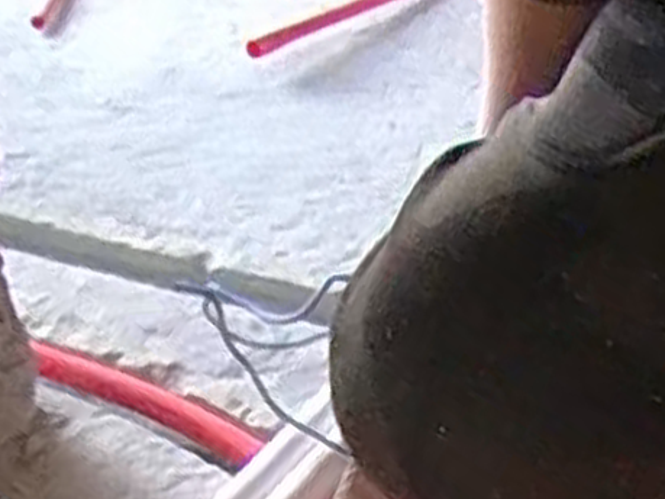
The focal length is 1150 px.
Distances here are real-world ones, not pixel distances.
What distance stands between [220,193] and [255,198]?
33 millimetres

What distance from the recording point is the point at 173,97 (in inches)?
50.06

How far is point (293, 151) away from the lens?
112.3 centimetres

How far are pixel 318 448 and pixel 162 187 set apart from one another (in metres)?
0.481

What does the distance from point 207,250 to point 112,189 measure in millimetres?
170

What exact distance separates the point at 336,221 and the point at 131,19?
2.315 ft

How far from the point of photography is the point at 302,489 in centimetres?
61.6

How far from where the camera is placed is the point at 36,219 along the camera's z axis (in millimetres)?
1019

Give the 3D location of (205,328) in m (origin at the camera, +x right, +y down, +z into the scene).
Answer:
(-0.091, 0.056, 0.824)

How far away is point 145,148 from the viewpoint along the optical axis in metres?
1.152

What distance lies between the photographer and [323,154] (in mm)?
1100

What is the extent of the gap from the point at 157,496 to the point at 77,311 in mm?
246

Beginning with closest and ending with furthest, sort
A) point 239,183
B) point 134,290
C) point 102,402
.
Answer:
point 102,402
point 134,290
point 239,183

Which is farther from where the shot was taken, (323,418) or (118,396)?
(118,396)

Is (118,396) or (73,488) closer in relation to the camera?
(73,488)

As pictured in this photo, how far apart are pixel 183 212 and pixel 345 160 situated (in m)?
0.157

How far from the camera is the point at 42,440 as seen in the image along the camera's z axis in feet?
2.396

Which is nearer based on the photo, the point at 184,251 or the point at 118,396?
the point at 118,396

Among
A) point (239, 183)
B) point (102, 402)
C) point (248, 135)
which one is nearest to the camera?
point (102, 402)

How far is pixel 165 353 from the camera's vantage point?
0.812m

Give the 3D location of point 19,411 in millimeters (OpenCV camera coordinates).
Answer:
(-196, 101, 730)

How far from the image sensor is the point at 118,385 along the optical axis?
0.787 metres

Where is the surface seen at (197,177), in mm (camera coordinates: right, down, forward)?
(-124, -66, 1075)
